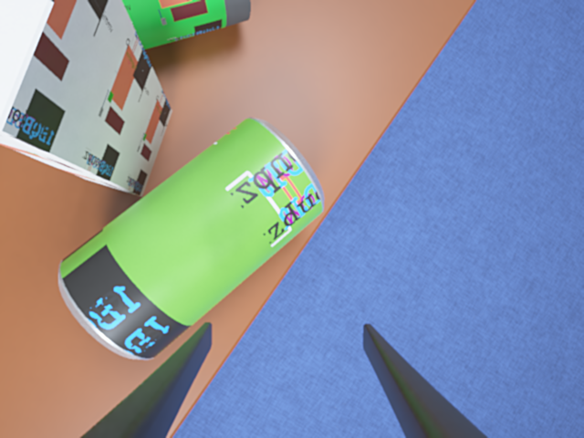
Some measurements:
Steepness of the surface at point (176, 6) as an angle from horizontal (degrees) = 57
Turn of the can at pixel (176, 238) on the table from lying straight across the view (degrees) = 40
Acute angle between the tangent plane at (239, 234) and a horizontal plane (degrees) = 22
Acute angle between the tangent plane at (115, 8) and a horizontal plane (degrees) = 90
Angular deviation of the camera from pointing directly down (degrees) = 10
